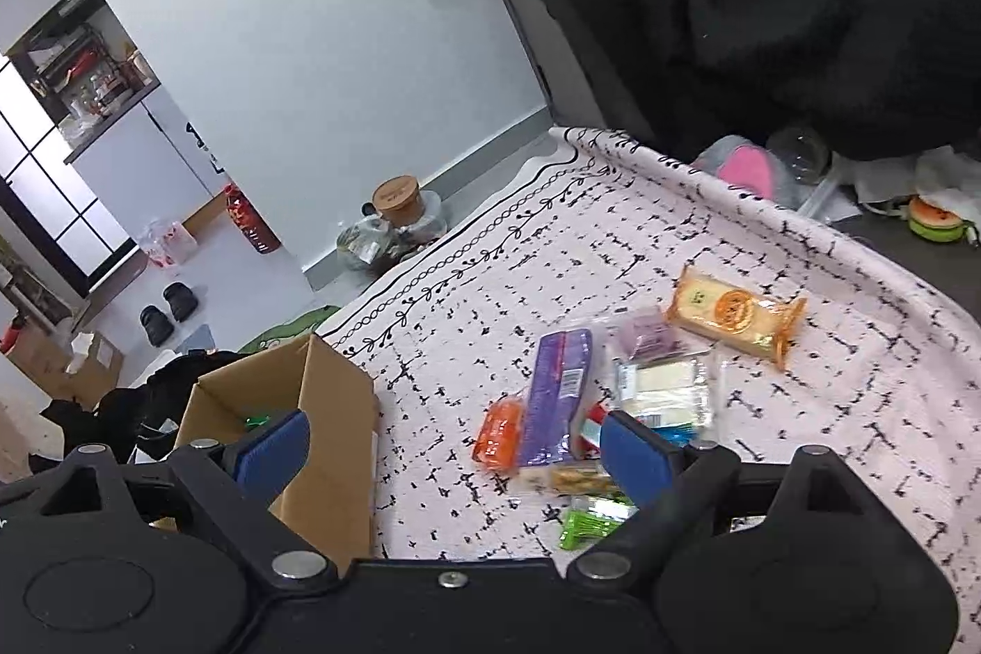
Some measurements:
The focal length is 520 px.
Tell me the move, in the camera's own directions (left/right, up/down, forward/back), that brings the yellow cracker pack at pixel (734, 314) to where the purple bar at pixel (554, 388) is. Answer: Left 12.0 centimeters, down 5.2 centimeters and forward 3.6 centimeters
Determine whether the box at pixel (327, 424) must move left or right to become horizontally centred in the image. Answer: Right
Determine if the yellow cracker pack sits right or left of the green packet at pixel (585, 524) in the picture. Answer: Right
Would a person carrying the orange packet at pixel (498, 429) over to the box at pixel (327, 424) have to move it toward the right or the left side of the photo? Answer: Left
